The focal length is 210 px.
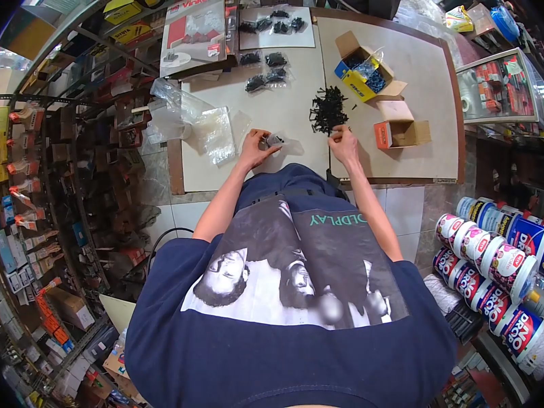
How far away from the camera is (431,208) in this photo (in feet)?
4.67

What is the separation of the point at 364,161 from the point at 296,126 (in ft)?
0.80

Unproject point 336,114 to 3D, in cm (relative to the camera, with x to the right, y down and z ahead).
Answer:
(19.9, -27.9, 58.6)

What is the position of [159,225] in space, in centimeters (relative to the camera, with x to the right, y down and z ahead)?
(-88.3, 17.2, 146.3)

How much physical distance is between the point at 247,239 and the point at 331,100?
1.730ft

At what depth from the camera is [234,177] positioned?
0.49 meters

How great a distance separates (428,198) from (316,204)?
1.61 metres

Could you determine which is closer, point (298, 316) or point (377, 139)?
point (298, 316)

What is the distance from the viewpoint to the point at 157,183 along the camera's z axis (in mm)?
1432

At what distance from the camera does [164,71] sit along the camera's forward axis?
46.5 cm

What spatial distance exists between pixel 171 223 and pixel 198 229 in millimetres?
1243

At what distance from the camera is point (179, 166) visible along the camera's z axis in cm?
63.6

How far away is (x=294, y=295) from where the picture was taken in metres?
0.18

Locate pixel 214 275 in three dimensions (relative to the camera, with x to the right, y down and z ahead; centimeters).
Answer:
(-6.1, 7.6, 20.7)

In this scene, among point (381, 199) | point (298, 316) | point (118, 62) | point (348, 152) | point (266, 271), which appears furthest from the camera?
point (381, 199)

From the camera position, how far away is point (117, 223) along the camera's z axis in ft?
4.50

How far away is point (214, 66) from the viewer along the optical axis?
494mm

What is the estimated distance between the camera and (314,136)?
607 millimetres

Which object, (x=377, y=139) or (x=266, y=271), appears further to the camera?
(x=377, y=139)

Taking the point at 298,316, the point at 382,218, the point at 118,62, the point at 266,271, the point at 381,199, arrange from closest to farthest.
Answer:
the point at 298,316 < the point at 266,271 < the point at 382,218 < the point at 118,62 < the point at 381,199

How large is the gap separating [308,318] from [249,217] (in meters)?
0.17

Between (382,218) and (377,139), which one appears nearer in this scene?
(382,218)

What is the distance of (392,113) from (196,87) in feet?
2.05
